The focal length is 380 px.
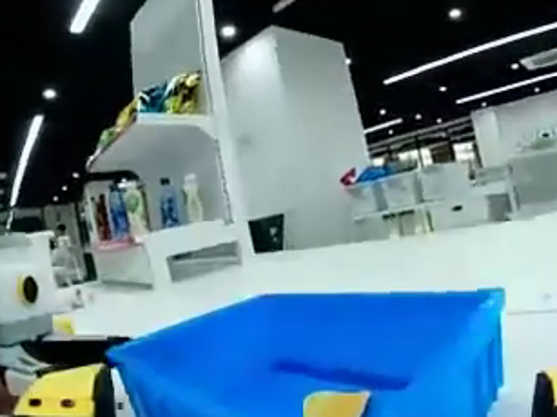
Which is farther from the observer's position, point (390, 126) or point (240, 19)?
point (390, 126)

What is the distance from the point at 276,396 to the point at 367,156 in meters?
3.633

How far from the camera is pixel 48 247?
105.8cm

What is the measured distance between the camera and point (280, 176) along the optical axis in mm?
3228

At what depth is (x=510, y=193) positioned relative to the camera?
2002 millimetres

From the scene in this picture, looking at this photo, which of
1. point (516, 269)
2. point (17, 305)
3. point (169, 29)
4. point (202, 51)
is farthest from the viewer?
point (169, 29)

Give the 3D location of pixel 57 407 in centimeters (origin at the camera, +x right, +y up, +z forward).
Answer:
(-6.3, -5.5, 8.2)

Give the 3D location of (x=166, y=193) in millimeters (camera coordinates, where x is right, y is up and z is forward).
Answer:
(-460, 60, 1517)

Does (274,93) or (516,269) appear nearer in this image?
(516,269)

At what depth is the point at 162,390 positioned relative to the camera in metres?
0.184

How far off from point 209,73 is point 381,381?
130.0 centimetres

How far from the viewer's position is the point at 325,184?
3.242 meters

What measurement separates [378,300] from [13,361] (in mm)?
562

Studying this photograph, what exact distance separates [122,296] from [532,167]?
83.69 inches

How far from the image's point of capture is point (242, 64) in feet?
11.336

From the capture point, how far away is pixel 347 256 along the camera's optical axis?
0.997 m

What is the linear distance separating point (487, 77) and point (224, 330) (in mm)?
5834

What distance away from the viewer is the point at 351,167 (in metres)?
3.548

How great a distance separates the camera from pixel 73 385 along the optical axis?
9.5cm

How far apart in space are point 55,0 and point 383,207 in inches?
124.49

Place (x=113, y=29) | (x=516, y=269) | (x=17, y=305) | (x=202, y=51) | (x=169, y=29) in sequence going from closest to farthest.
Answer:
(x=17, y=305) → (x=516, y=269) → (x=202, y=51) → (x=169, y=29) → (x=113, y=29)

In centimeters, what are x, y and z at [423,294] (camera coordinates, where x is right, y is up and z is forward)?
(9.6, -5.9, 24.0)
